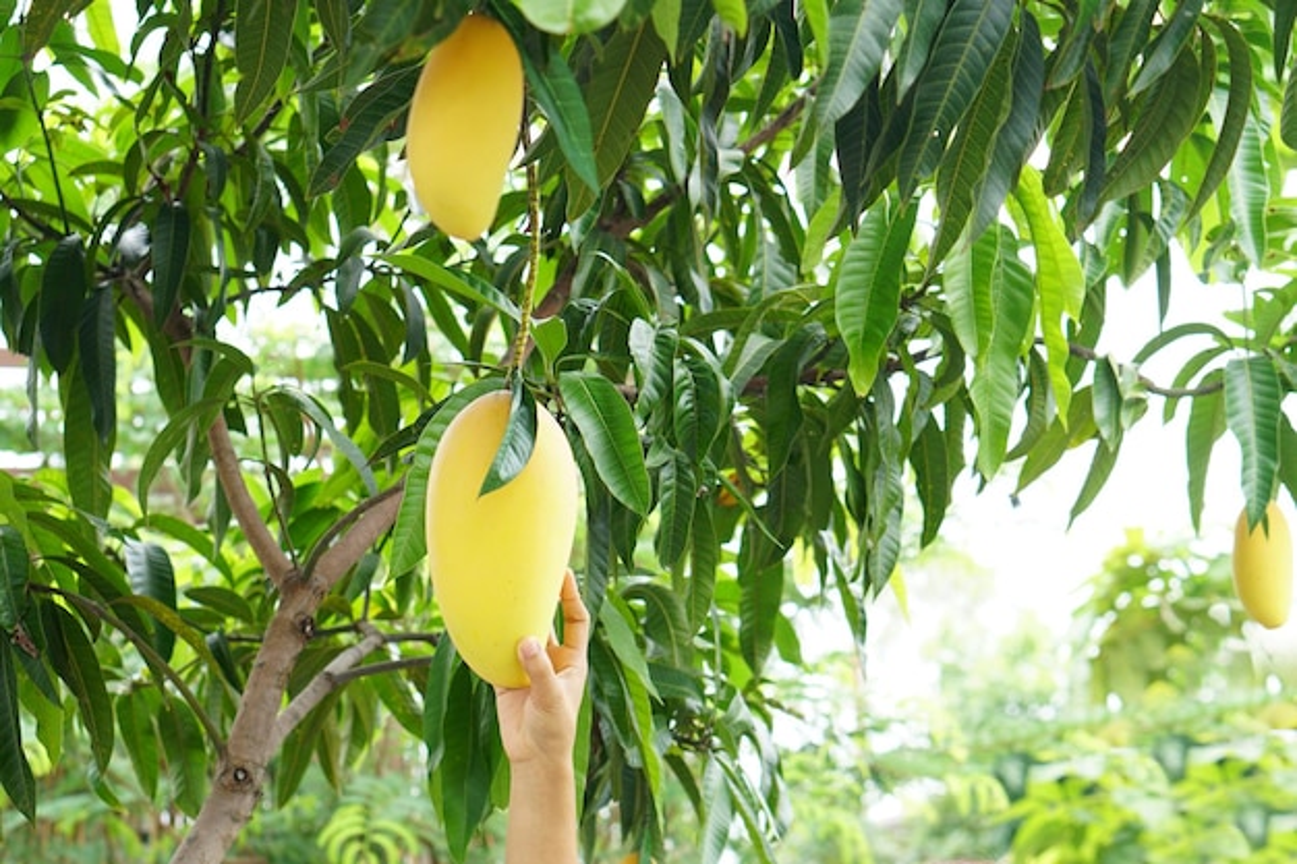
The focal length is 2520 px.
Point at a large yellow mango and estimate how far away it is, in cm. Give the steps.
Pixel: (498, 537)
Edges: (496, 682), (502, 390)
Apparent size = √((502 - 496)² + (682 - 390)²) = 292 px
Real size ≈ 18.4 cm
Depth = focal length · real size / apparent size = 2520 · 18.4 / 292 = 158.8 cm
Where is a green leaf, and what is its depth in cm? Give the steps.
Pixel: (1053, 282)
Edges: (1034, 170), (1068, 413)
Apparent size = √((1068 - 1034)² + (413 - 170)²) = 245 px
Real size ≈ 20.9 cm
Depth = focal length · real size / apparent size = 2520 · 20.9 / 245 = 215.0 cm
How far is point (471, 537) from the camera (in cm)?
157.0
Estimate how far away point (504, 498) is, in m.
1.581
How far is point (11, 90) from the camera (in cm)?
304.3
